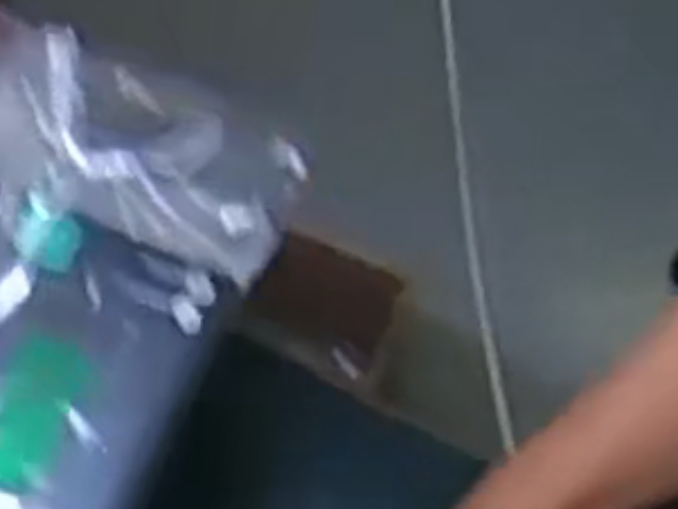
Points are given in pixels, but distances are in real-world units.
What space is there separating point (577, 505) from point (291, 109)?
69.03 inches

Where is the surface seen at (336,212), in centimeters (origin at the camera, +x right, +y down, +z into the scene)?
(-0.4, -6.3, 242.2)

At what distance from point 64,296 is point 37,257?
15 millimetres

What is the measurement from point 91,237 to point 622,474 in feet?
0.654

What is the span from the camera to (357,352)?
4.483 feet

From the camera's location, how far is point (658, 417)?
544 millimetres

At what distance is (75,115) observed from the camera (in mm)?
508

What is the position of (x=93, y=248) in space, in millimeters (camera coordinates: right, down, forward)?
(-79, -2, 509)

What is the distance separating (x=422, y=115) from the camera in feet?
7.764

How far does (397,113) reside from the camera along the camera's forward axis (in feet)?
7.750

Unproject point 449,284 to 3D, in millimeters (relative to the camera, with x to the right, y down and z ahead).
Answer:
(173, 48, 2490)

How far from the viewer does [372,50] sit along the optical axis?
89.98 inches

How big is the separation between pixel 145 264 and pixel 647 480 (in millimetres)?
188

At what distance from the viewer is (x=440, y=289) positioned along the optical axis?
249.8cm

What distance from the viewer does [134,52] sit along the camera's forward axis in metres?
2.052

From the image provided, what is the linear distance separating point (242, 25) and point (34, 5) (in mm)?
332

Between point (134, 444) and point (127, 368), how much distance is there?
0.080ft

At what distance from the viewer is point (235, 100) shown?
7.201 feet
